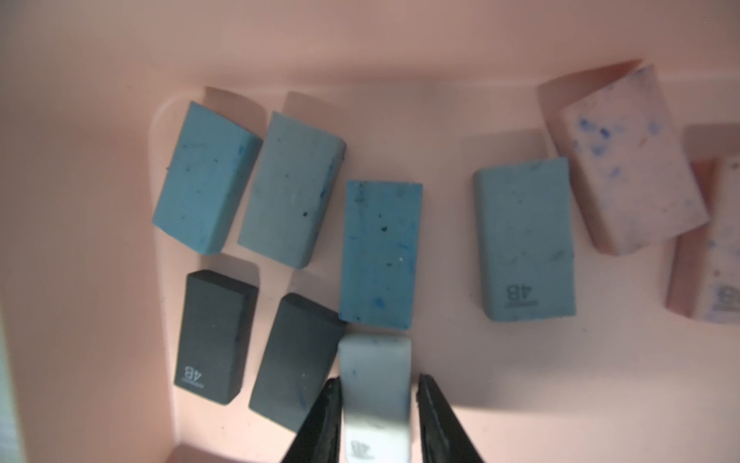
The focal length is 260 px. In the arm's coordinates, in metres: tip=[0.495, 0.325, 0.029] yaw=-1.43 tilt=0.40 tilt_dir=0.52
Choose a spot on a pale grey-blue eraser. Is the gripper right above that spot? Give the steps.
Pale grey-blue eraser: at (376, 360)
Where the gripper would land: (374, 387)
Error right in the picture ≈ 0.002 m
Error up in the picture ≈ 0.012 m
Picture right, in the arm's axes = (cos(yaw), sin(yaw)) = (cos(-1.43), sin(-1.43)) = (0.140, -0.990)
Picture up, in the arm's axes = (-sin(yaw), cos(yaw)) = (0.990, 0.140)
Move = error right · picture right + error up · picture up = 0.002 · (0.140, -0.990) + 0.012 · (0.990, 0.140) = (0.012, 0.000) m
Goal = tip + move = (0.495, 0.325) + (0.012, 0.000) = (0.507, 0.325) m
Distance to move = √(0.012² + 0.000²) = 0.012 m
Lined up (within 0.02 m)? 0.012 < 0.02, so yes
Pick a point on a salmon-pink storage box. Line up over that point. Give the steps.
Salmon-pink storage box: at (520, 381)
Where the gripper would land: (374, 387)
Error right in the picture ≈ 0.053 m
Error up in the picture ≈ 0.002 m
Picture right, in the arm's axes = (cos(yaw), sin(yaw)) = (cos(-1.43), sin(-1.43)) = (0.140, -0.990)
Picture up, in the arm's axes = (-sin(yaw), cos(yaw)) = (0.990, 0.140)
Move = error right · picture right + error up · picture up = 0.053 · (0.140, -0.990) + 0.002 · (0.990, 0.140) = (0.009, -0.052) m
Goal = tip + move = (0.495, 0.325) + (0.009, -0.052) = (0.504, 0.273) m
Distance to move = √(0.009² + (-0.052)²) = 0.053 m
Lined up before moving (within 0.02 m)? 0.053 ≥ 0.02, so no
